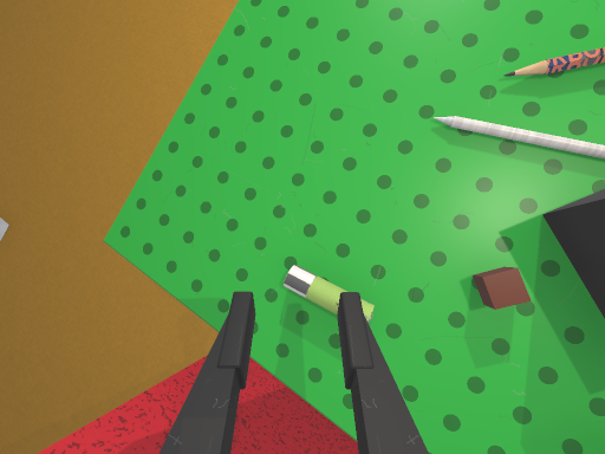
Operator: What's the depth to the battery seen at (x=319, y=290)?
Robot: 8.3 in
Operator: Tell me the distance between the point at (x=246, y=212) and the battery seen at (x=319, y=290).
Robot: 3.6 in
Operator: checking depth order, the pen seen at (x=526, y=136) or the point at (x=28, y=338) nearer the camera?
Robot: the pen seen at (x=526, y=136)
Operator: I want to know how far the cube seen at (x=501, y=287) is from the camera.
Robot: 7.2 in
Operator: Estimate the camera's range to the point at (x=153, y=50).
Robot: 45.1 in
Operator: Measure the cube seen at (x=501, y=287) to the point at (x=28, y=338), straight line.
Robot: 62.3 in
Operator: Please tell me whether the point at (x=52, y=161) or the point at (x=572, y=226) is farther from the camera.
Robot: the point at (x=52, y=161)
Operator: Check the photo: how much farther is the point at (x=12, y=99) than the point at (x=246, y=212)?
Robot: 41.7 in
